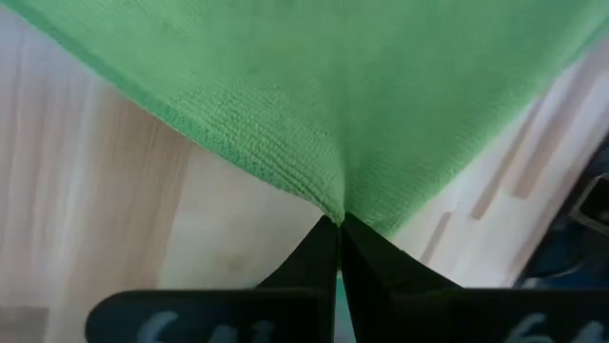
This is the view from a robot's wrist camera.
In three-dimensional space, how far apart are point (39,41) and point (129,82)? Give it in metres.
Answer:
Roughly 0.033 metres in a straight line.
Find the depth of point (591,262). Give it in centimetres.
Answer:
Roughly 27.8 centimetres from the viewpoint.
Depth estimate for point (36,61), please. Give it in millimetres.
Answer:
Around 111 millimetres.
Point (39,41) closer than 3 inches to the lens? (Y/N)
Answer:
N.
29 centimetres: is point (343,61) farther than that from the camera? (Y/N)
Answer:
N.
